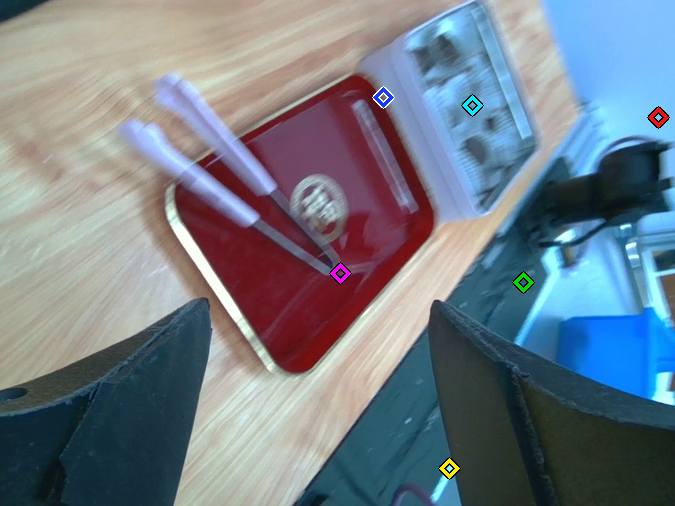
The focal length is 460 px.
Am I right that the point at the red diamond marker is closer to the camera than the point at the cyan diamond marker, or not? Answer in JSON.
{"result": false}
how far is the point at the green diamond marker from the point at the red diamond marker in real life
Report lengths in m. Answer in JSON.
{"result_m": 0.471}
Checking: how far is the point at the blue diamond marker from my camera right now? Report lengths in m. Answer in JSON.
{"result_m": 0.414}
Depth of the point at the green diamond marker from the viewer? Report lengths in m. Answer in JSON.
{"result_m": 0.584}
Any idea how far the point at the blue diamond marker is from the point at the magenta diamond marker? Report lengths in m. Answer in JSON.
{"result_m": 0.165}
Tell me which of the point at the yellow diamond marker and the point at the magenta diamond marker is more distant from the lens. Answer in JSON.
{"result": "point at the yellow diamond marker"}
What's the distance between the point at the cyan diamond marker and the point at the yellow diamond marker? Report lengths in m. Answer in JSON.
{"result_m": 0.377}
